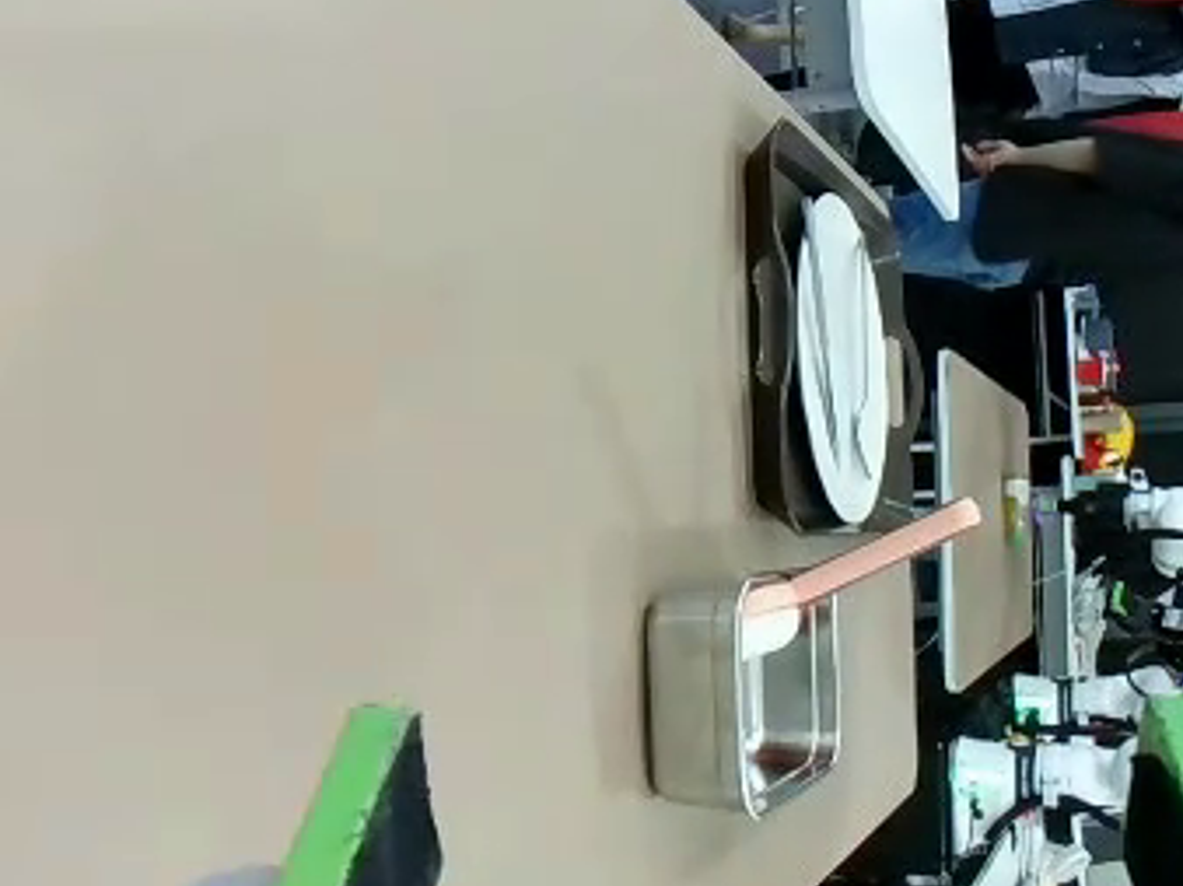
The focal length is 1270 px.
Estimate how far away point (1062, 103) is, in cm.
315.8
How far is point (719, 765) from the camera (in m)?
0.602
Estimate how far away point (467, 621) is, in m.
0.482
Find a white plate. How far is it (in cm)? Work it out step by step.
Location: (834, 453)
Edge pixels: (830, 197), (851, 522)
Span in pixels = √((851 - 830)² + (522 - 197)²) = 326 px
Real span ≈ 24.8 cm
Depth = focal length × real span / span in pixels = 1270 × 24.8 / 326 = 96.6 cm
